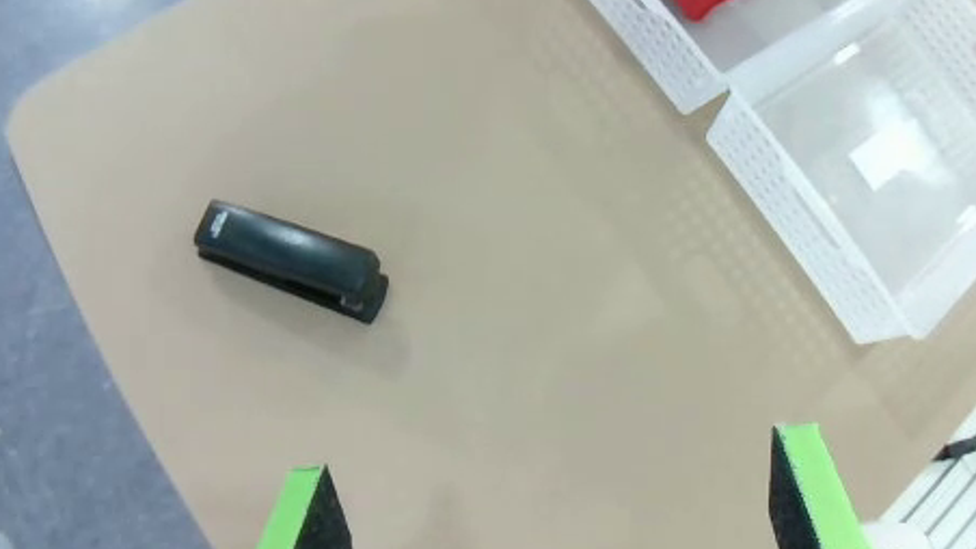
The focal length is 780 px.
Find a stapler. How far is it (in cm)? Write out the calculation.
Pixel: (292, 260)
Opposite edges: (202, 220), (385, 293)
Size in the image = sqrt((385 - 202)^2 + (293 - 220)^2) = 197 px
Physical size: about 11.9 cm
Distance = focal length * physical size / size in the image = 780 * 11.9 / 197 = 47.1 cm
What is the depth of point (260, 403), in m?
0.46
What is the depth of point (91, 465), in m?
1.23
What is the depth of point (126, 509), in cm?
121.4
